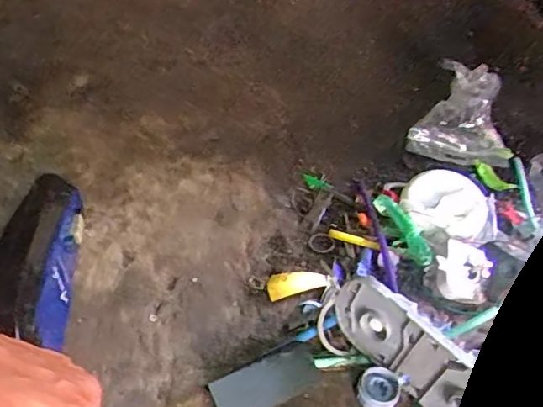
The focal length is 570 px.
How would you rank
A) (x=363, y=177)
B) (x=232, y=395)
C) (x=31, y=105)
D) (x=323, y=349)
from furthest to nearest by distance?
1. (x=31, y=105)
2. (x=363, y=177)
3. (x=323, y=349)
4. (x=232, y=395)

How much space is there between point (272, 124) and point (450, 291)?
0.340 m

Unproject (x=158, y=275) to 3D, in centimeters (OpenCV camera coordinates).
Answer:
(-11.7, 7.4, 59.1)

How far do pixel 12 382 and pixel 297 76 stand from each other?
0.657 m

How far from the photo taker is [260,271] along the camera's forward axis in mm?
605

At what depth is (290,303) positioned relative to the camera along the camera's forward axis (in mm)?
572

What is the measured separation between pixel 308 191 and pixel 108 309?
270mm

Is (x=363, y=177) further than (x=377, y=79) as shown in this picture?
No

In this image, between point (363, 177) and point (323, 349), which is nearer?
point (323, 349)

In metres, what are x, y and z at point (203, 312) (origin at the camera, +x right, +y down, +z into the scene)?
(-0.067, 0.108, 0.565)

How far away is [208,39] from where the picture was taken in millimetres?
924

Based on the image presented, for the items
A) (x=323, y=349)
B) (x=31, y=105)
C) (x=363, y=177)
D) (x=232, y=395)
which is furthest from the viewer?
(x=31, y=105)

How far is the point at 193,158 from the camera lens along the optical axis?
2.381ft

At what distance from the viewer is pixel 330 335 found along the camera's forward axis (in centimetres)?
54.4

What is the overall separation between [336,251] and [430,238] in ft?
0.325

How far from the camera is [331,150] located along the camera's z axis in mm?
739

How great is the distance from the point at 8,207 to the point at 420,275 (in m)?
0.459

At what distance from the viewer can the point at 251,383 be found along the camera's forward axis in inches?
19.12

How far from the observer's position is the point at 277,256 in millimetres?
616

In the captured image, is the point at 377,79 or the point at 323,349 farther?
the point at 377,79

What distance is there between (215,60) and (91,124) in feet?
0.772

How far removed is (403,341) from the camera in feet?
1.608

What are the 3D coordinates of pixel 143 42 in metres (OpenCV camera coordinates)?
(-0.209, -0.262, 0.930)
